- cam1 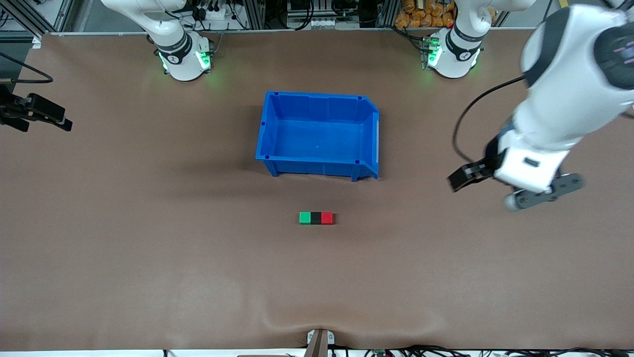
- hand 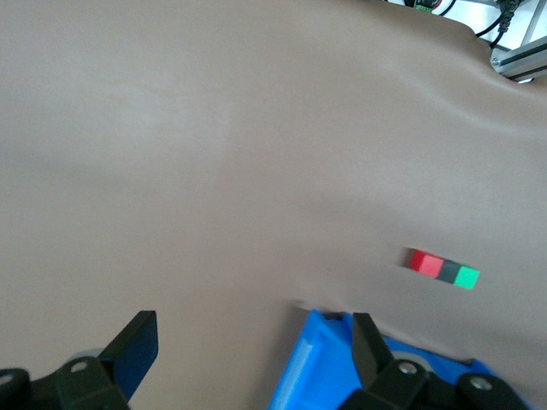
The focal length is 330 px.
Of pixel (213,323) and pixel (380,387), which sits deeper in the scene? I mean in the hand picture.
Pixel (213,323), it's more distant.
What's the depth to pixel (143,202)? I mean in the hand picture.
Somewhere near 53.8 cm.
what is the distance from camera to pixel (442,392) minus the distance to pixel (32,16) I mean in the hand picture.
Looks like -40.0 cm.
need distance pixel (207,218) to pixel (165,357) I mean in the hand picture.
Estimated: 25.9 cm.
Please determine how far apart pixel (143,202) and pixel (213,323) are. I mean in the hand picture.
Around 23.5 cm, point to point.
